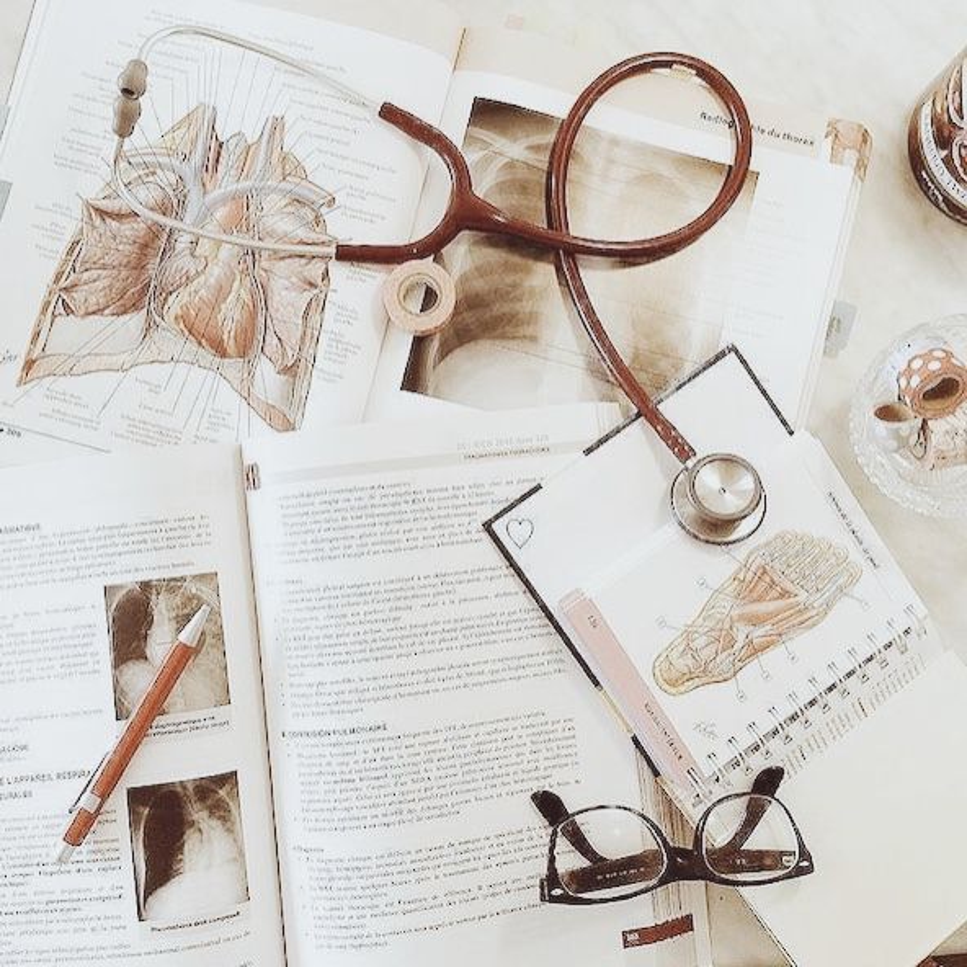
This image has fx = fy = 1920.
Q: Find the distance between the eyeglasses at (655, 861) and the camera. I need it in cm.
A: 98.8 centimetres.
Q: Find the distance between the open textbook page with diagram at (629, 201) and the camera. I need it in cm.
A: 102.4 centimetres.
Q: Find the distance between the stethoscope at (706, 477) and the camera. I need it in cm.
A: 98.4 centimetres.
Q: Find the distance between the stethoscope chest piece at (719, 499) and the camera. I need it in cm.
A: 97.9 centimetres.
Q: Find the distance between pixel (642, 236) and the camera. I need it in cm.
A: 102.3 centimetres.
